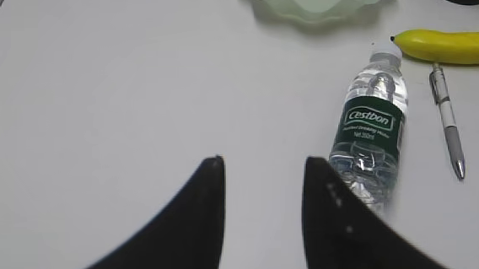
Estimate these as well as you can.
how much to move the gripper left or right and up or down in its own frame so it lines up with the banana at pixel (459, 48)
To center the banana at pixel (459, 48) on the tool axis, the gripper moves 9 in right and 3 in down.
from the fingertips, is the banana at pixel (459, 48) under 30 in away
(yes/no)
yes
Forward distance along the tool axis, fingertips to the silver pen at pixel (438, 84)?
Looking down the gripper's axis, the fingertips are behind the silver pen at pixel (438, 84) by 13 in.
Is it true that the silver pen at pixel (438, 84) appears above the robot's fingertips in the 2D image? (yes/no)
Yes.
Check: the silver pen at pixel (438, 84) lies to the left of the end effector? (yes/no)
no
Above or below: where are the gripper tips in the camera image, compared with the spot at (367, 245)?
In the camera image, the gripper tips are above the spot at (367, 245).
